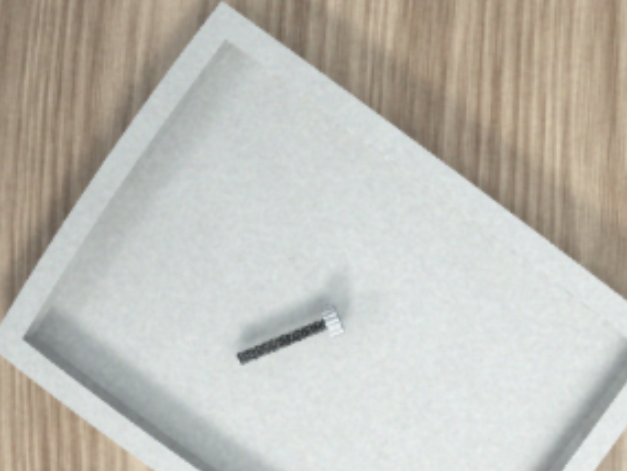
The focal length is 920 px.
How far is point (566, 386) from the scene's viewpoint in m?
0.263

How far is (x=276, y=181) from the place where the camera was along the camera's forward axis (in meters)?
0.268

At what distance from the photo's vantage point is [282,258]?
0.878 ft

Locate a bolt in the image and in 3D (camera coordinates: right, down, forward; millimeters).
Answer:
[295, 335], at (-5, 28, 261)

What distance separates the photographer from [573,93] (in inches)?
10.44

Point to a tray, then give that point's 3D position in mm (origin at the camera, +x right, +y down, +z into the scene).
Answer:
[361,417], at (14, 53, 267)
